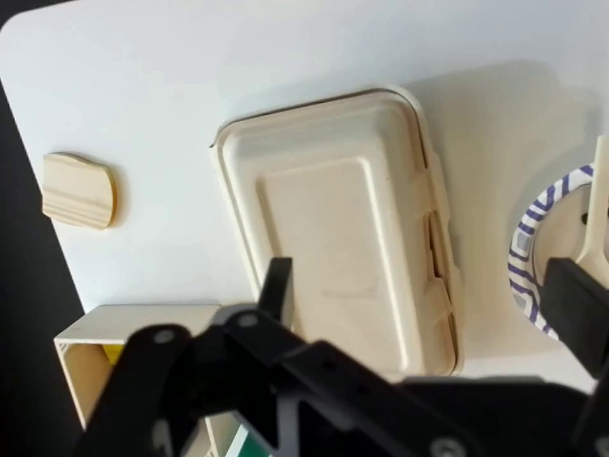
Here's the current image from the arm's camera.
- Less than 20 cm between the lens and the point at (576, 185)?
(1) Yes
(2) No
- 2
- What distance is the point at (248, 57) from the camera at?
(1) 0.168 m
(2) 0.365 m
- 2
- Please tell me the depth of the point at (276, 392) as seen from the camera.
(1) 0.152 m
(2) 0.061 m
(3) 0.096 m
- 3
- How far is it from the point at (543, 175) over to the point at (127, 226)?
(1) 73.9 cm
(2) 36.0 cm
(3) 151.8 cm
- 2
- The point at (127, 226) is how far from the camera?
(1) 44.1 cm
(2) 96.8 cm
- 1
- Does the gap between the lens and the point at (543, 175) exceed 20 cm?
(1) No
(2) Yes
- 2
